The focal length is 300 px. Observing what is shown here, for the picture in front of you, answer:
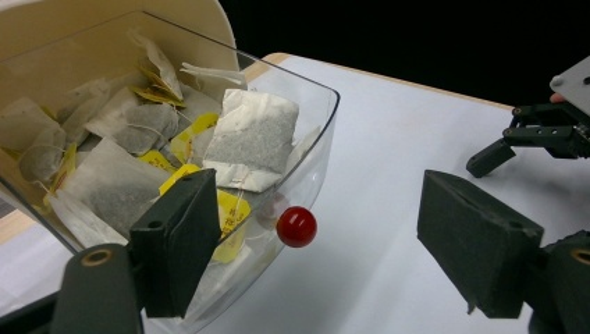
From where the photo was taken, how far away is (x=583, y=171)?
0.964ft

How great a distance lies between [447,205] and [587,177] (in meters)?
0.314

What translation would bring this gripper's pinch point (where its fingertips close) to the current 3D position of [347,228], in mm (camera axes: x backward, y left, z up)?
(-161, -38, -49)

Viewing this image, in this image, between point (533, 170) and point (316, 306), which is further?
point (533, 170)

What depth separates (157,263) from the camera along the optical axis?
6.6cm

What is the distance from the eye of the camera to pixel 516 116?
276 mm

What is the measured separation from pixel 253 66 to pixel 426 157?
0.229 metres

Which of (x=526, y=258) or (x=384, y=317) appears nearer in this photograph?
(x=526, y=258)

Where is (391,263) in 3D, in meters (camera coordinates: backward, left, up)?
(-0.248, -0.079, -0.079)

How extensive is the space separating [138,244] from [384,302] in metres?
0.209

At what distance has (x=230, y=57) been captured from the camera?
7.21 inches

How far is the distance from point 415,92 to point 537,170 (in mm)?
181

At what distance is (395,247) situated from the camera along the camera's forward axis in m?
0.259

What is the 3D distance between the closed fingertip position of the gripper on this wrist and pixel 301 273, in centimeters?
15.7

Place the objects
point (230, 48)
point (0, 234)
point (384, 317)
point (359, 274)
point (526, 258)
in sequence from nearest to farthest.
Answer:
point (526, 258) < point (230, 48) < point (384, 317) < point (359, 274) < point (0, 234)

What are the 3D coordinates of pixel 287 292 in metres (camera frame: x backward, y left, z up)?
(-0.238, 0.006, -0.099)

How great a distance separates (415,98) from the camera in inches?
16.33

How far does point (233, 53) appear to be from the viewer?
180mm

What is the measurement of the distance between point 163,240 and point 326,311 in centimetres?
19.2

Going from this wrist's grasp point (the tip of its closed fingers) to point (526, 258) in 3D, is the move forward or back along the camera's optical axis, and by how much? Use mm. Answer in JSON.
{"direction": "back", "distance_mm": 48}

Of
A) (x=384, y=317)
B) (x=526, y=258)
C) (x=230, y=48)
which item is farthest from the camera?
(x=384, y=317)

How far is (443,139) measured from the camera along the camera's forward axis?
349 mm

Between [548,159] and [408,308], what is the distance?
0.228 metres

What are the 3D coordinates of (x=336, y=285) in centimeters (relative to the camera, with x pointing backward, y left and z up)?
(-23.8, -3.2, -9.4)

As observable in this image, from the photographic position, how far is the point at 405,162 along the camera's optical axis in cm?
33.0

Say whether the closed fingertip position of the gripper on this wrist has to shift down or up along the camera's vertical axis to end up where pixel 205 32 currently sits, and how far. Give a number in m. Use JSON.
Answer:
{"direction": "up", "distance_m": 0.088}
